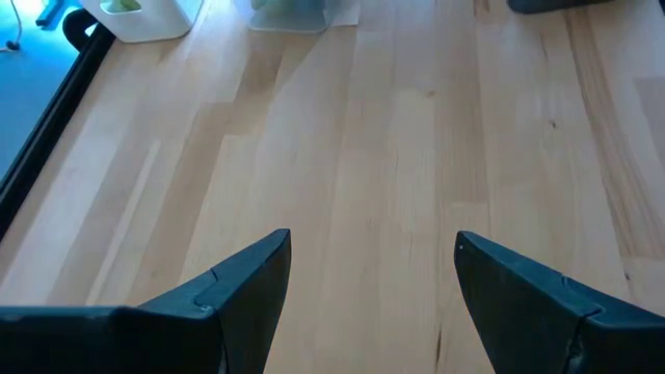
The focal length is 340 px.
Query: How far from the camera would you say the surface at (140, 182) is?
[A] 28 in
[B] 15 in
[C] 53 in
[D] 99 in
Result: [B]
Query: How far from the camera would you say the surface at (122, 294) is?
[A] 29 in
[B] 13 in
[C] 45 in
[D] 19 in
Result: [B]
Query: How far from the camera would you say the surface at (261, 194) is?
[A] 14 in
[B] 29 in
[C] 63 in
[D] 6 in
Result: [A]
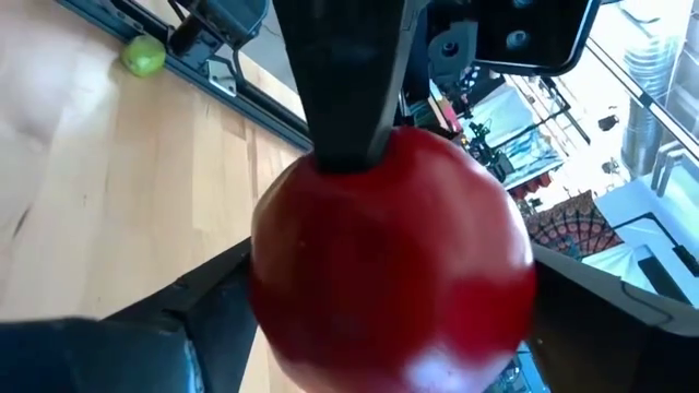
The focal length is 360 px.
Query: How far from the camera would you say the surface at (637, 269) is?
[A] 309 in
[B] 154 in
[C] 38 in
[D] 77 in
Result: [B]
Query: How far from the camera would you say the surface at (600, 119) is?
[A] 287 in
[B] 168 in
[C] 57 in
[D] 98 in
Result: [B]
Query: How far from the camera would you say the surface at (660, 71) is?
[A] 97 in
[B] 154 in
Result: [B]
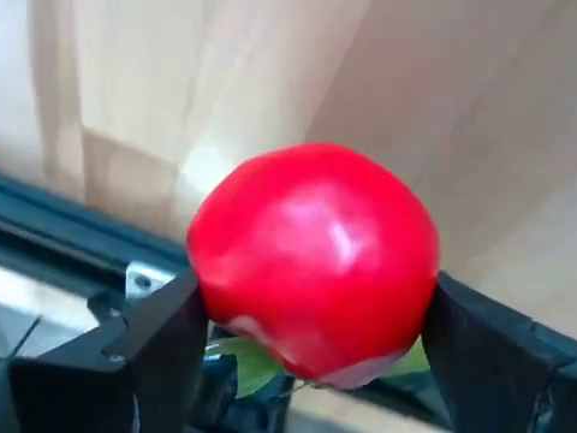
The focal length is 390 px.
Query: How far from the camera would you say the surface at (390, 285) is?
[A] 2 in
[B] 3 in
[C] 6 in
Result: [B]
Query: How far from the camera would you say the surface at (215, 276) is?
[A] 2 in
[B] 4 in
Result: [B]
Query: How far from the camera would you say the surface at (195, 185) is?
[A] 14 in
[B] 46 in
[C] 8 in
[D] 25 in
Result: [C]
